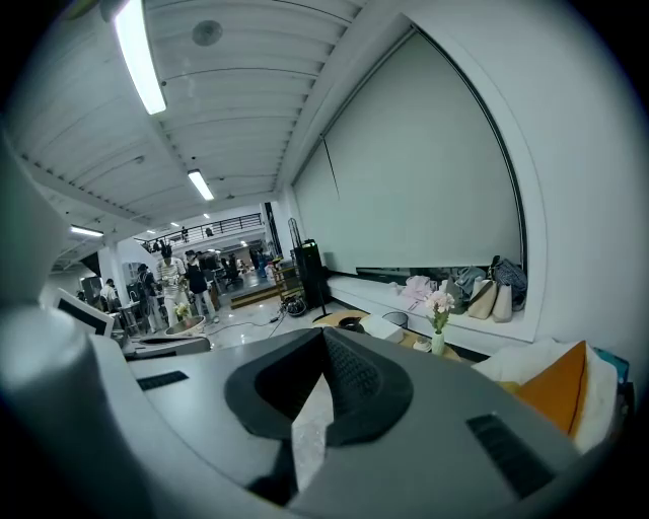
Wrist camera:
Question: Distance of point (301,158) from the lens? [feet] Answer in JSON.
Answer: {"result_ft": 7.1}

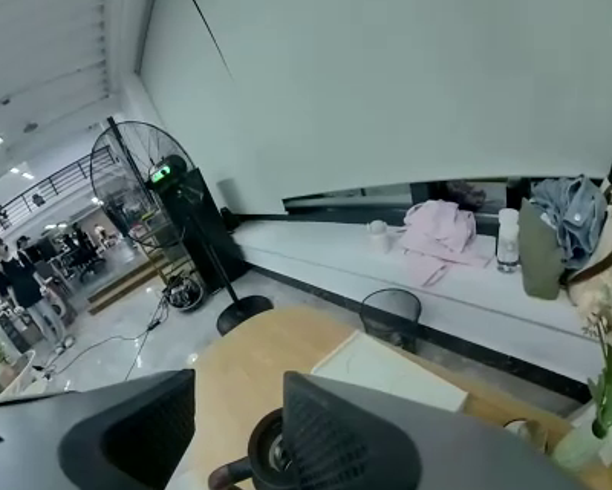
Question: Distance of point (384,313) from the lens? [feet] Answer in JSON.
Answer: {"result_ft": 2.9}

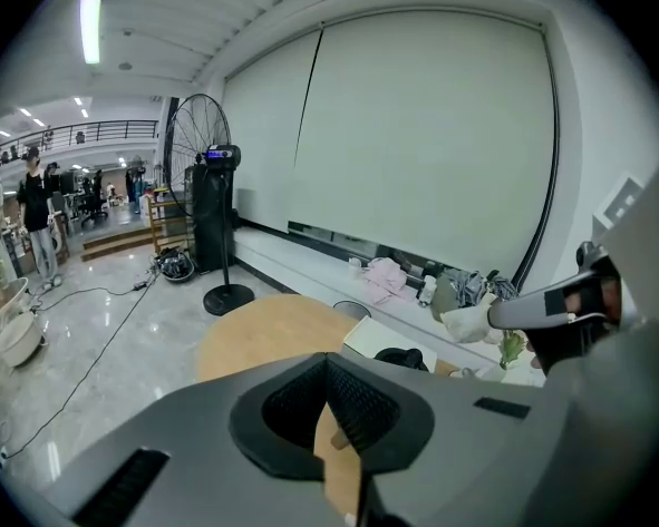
Question: Distance of the teapot at (404,357) from the lens? [feet] Answer in JSON.
Answer: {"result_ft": 0.7}

